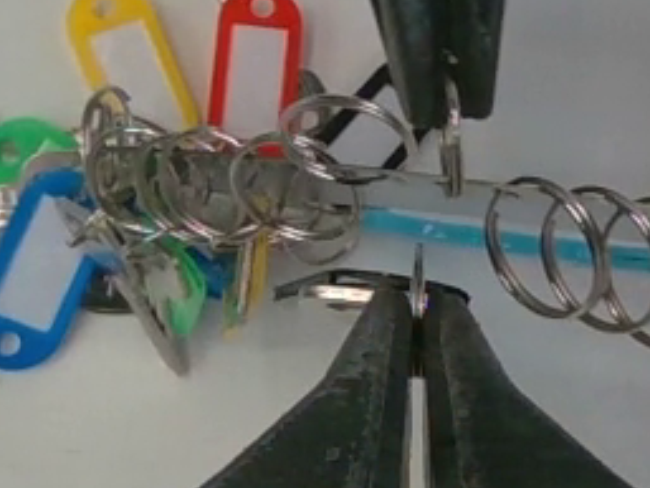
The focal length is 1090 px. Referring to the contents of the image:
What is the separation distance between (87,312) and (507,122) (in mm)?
127

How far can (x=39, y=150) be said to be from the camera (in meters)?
0.270

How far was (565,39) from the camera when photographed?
32.0cm

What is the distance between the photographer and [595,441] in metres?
0.298

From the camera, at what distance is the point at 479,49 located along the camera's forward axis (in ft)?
0.508

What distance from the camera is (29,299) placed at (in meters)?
0.262

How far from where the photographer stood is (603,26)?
32.5 centimetres

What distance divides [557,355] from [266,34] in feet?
0.388

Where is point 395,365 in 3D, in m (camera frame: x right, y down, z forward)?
(0.008, 0.013, 0.115)

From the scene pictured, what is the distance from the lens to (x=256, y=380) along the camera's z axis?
0.276 m

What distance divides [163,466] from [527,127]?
0.137 metres

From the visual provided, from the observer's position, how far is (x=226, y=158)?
0.193 metres

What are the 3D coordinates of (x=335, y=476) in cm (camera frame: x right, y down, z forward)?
(0.1, 1.8, 8.7)

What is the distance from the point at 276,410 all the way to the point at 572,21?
147 mm

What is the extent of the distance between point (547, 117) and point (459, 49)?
0.165 m

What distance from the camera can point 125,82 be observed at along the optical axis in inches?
11.07

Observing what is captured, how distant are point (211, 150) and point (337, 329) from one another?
102 mm

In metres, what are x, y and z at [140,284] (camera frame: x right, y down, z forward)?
(-0.042, 0.009, 0.259)
